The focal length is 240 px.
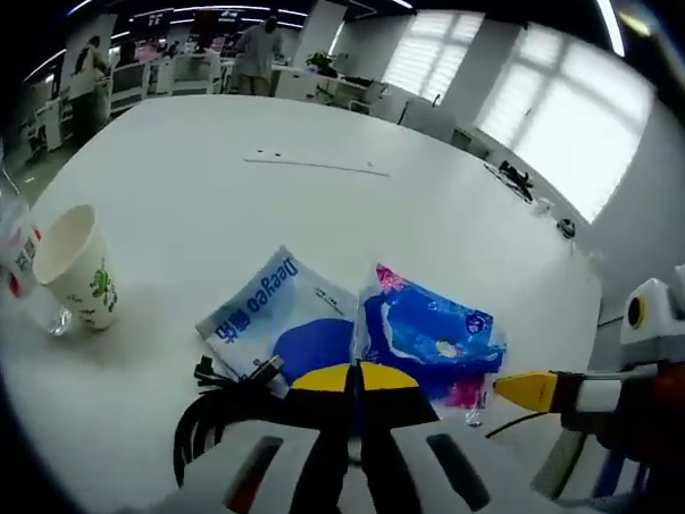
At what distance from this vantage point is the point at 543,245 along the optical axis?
600 mm

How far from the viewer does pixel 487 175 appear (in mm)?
989

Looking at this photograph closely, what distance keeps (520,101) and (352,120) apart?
7.820ft

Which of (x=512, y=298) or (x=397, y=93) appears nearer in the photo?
(x=512, y=298)

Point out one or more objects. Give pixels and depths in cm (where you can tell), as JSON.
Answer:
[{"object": "white table", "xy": [325, 204], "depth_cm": 32.6}, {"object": "bright blue packet", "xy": [429, 340], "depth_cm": 14.4}, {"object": "paper cup", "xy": [77, 267]}]

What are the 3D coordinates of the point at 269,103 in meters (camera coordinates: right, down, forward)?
(-0.257, -0.527, 0.678)

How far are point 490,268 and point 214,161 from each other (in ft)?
1.622

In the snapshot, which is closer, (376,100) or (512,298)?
(512,298)

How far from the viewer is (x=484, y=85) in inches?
77.44

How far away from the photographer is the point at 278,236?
257mm

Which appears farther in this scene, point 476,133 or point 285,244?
point 476,133

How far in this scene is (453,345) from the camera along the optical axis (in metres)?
0.146

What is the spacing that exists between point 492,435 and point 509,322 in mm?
175

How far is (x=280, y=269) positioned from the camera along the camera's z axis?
0.638ft

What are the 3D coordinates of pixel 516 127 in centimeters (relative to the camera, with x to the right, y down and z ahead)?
(183.8, -140.6, 177.9)

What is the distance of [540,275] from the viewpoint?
424 millimetres

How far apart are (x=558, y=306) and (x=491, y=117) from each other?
106.65 inches

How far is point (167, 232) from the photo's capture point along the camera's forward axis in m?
0.209
